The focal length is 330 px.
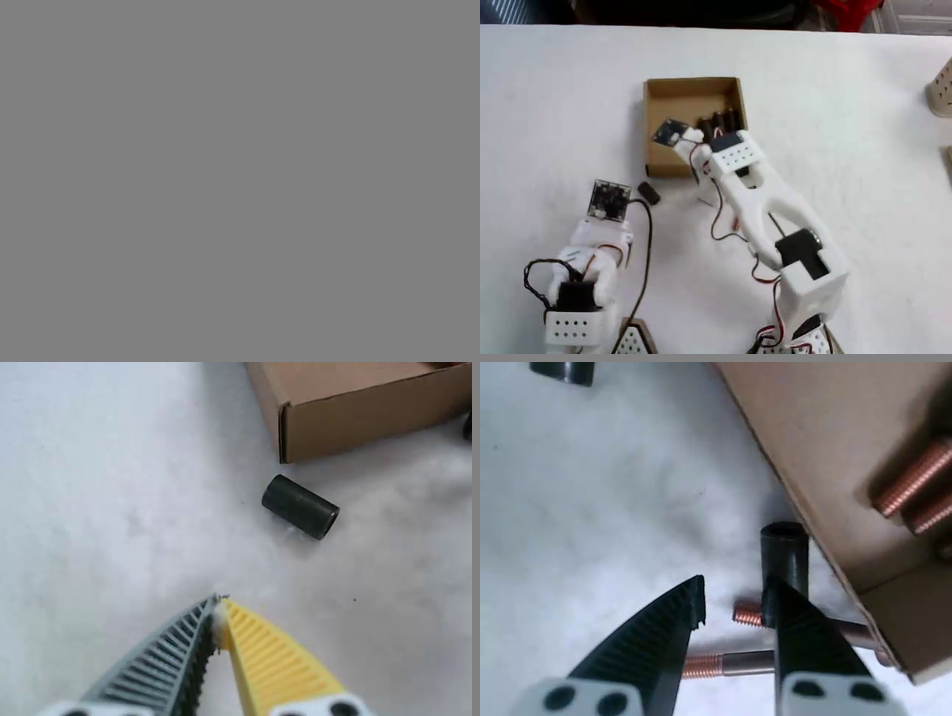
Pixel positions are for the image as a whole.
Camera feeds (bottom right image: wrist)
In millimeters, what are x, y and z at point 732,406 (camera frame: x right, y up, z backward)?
(3, 47, -118)

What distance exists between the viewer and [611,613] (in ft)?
0.471

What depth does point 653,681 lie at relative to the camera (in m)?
0.083

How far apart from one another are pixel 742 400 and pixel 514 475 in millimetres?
87

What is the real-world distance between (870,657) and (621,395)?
0.499 ft

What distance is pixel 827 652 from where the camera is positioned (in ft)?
0.295

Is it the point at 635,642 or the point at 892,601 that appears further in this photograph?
the point at 892,601

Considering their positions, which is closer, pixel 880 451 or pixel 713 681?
pixel 880 451

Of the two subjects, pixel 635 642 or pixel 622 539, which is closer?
pixel 635 642

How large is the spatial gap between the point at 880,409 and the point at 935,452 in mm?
24

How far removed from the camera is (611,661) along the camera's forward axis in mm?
87

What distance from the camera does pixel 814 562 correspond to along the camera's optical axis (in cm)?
13.8

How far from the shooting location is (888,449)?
123mm

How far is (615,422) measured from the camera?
11.9cm

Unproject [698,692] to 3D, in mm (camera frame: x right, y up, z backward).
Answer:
(-11, -73, -159)

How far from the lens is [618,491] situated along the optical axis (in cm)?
12.6

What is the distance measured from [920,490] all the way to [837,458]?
0.104 ft

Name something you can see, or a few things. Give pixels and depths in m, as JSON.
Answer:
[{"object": "black sleeve", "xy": [785, 554], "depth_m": 0.121}, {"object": "box wall", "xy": [826, 458], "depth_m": 0.124}]
